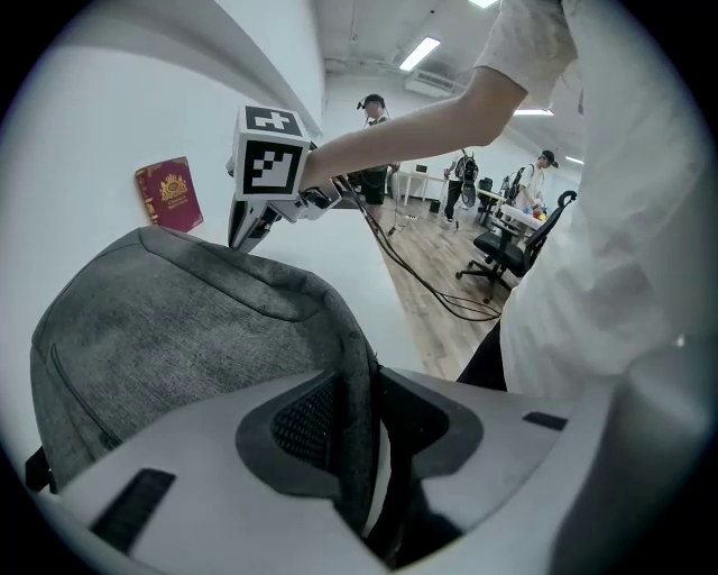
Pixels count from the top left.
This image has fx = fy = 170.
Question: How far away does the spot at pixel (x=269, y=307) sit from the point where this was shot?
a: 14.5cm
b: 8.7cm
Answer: a

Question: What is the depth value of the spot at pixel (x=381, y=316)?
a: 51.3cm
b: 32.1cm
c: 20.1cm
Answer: c

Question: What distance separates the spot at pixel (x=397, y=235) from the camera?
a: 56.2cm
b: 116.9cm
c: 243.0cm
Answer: c

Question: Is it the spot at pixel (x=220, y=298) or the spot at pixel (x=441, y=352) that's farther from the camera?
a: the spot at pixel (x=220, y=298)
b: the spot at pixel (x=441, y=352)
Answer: b

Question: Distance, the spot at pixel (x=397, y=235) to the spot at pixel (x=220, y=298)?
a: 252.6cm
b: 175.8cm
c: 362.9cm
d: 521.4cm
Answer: a

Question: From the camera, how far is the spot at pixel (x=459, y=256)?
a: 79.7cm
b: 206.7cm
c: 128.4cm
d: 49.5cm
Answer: b

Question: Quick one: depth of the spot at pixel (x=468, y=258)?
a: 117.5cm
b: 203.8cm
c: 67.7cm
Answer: b

